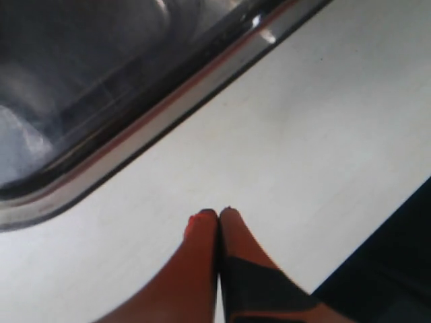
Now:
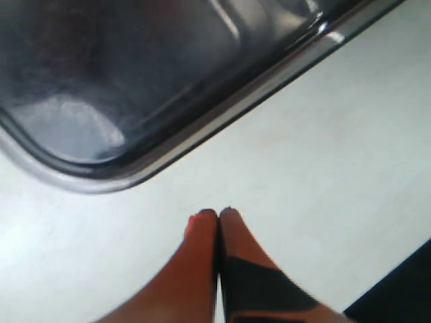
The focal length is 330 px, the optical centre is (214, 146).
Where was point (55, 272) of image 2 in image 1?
out of view
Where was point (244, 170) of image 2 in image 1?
[179, 170]
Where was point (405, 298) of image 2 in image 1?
[351, 295]
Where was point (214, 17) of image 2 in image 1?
out of view
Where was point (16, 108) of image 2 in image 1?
out of view
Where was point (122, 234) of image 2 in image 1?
[34, 251]
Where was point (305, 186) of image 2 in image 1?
[247, 184]
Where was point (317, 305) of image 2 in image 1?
on the gripper
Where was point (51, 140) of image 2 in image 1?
out of view
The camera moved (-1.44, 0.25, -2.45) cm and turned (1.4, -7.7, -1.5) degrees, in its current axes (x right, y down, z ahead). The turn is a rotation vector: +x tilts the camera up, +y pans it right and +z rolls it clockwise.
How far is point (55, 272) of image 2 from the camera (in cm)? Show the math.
In image 1: out of view, so can't triangulate
Depth by eye ≈ 22.5 cm
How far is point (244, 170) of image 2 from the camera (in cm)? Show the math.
In image 1: (179, 170)
Lens distortion: small
Corrected for the turn = (179, 170) rotated by (-1.4, 7.7, 1.5) degrees = (223, 178)
Disparity in x = 223 - 244 = -21 px
Pixels from centre = 223 - 214 = 9 px
Depth = (focal length × move right - pixels from centre × move ahead) / disparity = (330 × (-1.44) - 9 × (-2.45)) / (-21) = (-475.2 - (-22.05)) / (-21) = -453.15 / (-21) = 21.6 cm
